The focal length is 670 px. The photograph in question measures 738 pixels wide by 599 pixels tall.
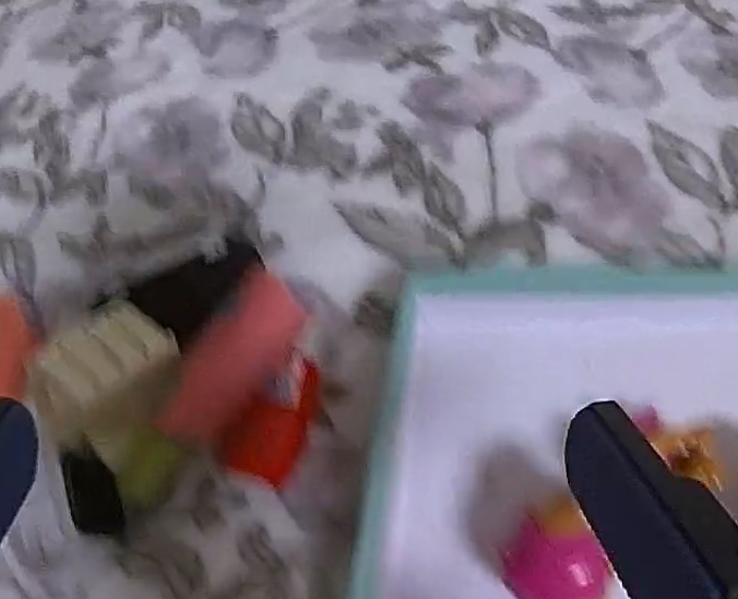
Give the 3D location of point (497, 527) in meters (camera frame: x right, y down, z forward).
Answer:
(0.045, 0.080, 0.222)

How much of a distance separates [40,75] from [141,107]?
0.329 feet

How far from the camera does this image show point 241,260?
261 millimetres

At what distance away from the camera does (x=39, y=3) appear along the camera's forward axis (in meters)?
0.44

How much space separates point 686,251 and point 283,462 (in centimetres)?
18.7

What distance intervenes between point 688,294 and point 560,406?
6.5cm

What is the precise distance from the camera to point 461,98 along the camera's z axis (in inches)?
12.85

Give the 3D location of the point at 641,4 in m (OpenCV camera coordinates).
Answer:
(0.167, -0.168, 0.349)

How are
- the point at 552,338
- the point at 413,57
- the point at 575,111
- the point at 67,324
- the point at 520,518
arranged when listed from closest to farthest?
the point at 520,518 → the point at 552,338 → the point at 67,324 → the point at 575,111 → the point at 413,57

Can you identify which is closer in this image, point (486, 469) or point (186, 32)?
point (486, 469)

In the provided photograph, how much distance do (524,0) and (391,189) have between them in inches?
6.31

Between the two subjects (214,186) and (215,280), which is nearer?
(215,280)

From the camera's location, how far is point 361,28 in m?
0.36

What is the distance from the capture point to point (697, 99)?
308 millimetres

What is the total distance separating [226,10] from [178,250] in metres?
0.18

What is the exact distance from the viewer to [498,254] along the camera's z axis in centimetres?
27.9

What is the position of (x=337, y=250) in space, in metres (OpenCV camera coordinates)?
(-0.013, -0.021, 0.290)

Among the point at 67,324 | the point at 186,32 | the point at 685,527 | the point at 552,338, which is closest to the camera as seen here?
the point at 685,527

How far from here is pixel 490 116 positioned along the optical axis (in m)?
0.32

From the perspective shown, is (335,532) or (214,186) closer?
(335,532)

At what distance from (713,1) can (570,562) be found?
33.9 centimetres

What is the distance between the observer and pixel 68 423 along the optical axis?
0.744 ft

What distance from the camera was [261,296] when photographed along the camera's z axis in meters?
0.23
